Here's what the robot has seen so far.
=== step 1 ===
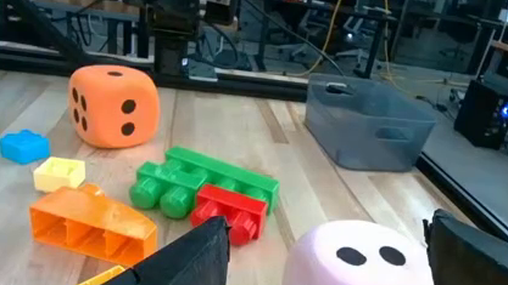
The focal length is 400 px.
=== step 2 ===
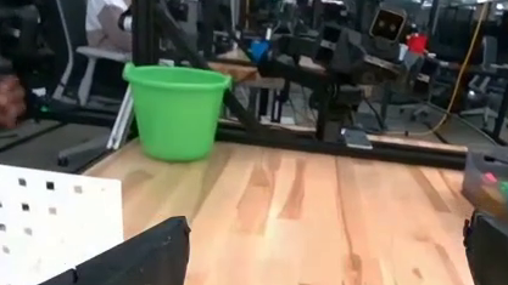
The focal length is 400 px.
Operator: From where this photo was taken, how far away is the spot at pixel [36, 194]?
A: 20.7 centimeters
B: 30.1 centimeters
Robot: B
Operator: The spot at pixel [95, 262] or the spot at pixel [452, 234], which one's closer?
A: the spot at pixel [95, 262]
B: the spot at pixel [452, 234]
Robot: A
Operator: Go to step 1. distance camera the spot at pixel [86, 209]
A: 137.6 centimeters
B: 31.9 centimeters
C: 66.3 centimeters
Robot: B
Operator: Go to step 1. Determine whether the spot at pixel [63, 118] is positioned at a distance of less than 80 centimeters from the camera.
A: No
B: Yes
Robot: B
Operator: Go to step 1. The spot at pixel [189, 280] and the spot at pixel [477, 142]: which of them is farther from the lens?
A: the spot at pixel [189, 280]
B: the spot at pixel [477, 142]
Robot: B
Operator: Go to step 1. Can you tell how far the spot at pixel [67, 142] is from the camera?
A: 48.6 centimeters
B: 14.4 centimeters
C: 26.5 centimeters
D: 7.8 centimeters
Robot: A
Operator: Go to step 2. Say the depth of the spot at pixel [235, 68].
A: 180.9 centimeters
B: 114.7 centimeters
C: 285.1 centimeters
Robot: A
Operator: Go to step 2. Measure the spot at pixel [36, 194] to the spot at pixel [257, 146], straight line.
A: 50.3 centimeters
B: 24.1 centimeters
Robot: A
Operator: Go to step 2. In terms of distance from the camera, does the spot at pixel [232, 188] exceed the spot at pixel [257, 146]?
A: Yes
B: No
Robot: B
